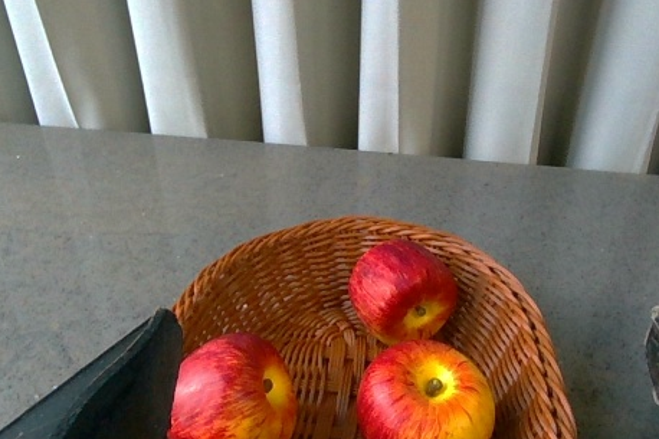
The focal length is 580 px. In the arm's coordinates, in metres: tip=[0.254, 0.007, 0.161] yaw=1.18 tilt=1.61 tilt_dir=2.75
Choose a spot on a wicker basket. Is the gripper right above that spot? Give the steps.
Wicker basket: pixel (278, 287)
Spot straight below the gripper: below the picture
Gap right in the picture ≈ -0.060 m
Gap up in the picture ≈ 0.273 m
Picture right, in the arm's axes = (cos(yaw), sin(yaw)) = (cos(1.18), sin(1.18)) = (0.381, 0.925)
Picture up, in the arm's axes = (-sin(yaw), cos(yaw)) = (-0.925, 0.381)
Move = gap right · picture right + gap up · picture up = -0.060 · (0.381, 0.925) + 0.273 · (-0.925, 0.381) = (-0.275, 0.049) m
New position = tip + move = (0.254, 0.007) + (-0.275, 0.049) = (-0.021, 0.056) m
Length of the move = √((-0.275)² + 0.049²) = 0.279 m
Lined up (within 0.02 m)? 0.279 ≥ 0.02, so no
